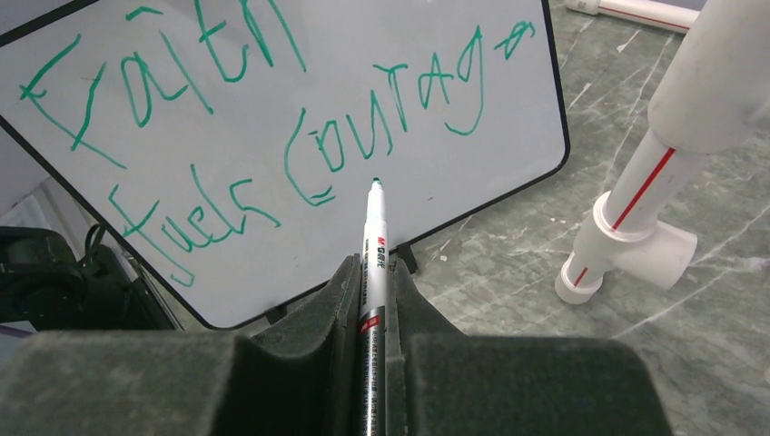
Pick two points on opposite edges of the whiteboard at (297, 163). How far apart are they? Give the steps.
True size ≈ 46.9 cm
Opposite edges: (43, 163), (562, 163)
Size in the image = 562 - 43 = 519 px
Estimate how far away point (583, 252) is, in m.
0.267
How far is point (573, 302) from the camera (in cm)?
35.9
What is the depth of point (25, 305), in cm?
35.3
